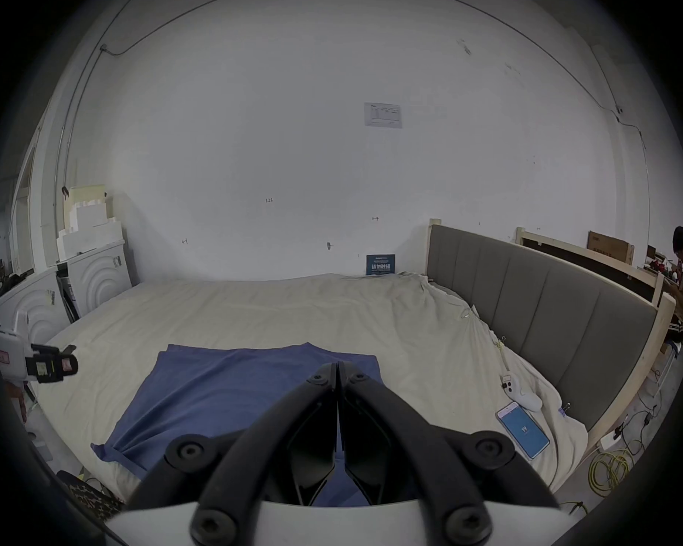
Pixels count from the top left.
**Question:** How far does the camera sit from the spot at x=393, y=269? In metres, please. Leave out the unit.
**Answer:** 1.281

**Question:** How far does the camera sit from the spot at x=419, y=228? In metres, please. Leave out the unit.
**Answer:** 1.211

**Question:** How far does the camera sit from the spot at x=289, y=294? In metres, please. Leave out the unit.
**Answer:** 0.965

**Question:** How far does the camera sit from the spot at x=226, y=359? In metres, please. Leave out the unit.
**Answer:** 0.504

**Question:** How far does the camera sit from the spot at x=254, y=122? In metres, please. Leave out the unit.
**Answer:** 0.968

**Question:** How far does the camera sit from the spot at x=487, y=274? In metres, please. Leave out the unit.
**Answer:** 0.619

